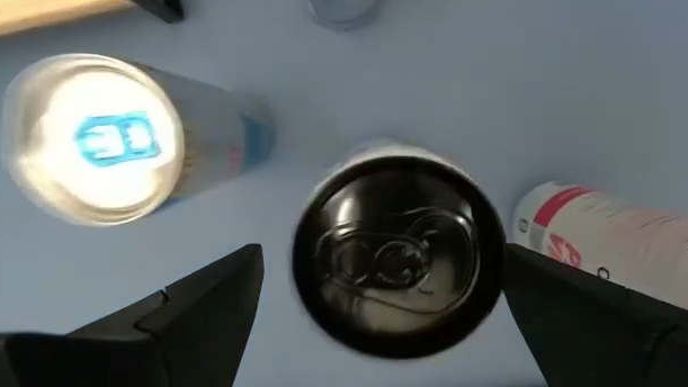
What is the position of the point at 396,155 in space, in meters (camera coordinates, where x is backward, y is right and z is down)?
(-0.087, 0.013, -0.009)

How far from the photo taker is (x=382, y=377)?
258 mm

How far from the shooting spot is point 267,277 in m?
0.248

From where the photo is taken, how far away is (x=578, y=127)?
0.235 meters

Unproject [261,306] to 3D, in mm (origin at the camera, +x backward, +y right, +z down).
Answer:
(-251, -57, 78)

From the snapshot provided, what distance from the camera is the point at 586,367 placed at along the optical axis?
7.2 centimetres

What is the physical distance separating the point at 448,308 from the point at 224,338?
0.055 meters

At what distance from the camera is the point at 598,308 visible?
0.069m

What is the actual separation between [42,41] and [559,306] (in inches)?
11.83

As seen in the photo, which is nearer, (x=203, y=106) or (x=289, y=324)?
(x=203, y=106)

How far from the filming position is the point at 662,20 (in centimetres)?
22.6

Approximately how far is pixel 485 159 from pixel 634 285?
12.3cm

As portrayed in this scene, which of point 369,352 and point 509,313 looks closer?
point 369,352

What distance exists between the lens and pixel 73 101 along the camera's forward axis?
10.5 cm

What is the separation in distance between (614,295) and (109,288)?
27.9cm

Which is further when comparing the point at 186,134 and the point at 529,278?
the point at 186,134

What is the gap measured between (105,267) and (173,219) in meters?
0.058

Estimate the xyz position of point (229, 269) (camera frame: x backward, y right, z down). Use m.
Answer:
(-0.086, -0.027, 0.018)

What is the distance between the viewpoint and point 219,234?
9.59 inches

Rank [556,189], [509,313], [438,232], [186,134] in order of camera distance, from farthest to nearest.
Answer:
[509,313]
[556,189]
[186,134]
[438,232]

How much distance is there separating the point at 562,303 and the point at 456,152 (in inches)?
6.64

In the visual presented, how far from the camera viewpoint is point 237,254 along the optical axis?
98 mm

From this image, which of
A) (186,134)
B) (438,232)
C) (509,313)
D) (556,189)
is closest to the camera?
(438,232)
